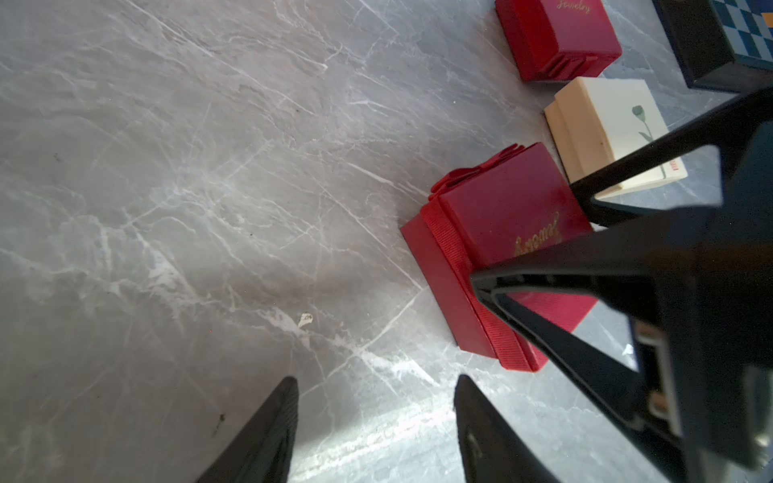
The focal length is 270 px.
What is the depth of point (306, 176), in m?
0.16
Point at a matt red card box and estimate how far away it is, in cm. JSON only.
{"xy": [562, 39], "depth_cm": 21.1}
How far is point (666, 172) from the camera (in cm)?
21.2
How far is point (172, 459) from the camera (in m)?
0.12
